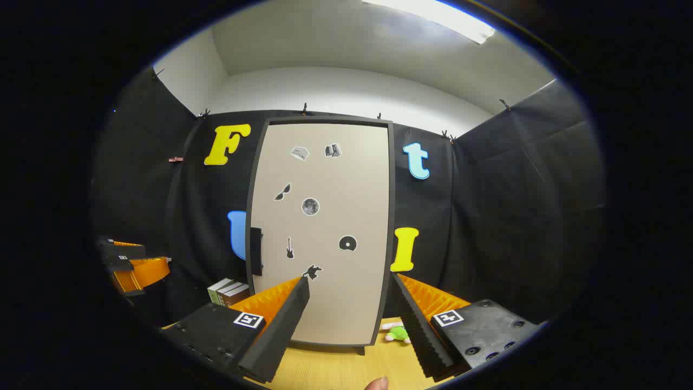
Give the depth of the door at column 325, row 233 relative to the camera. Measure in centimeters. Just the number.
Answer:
42.8
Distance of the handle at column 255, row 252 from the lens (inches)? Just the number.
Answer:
16.0
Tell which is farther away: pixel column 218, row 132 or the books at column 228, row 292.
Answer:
pixel column 218, row 132
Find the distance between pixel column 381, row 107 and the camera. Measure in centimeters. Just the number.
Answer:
144.6
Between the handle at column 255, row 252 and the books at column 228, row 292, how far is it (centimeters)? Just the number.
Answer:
30.0
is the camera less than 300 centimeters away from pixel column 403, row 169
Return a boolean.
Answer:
True
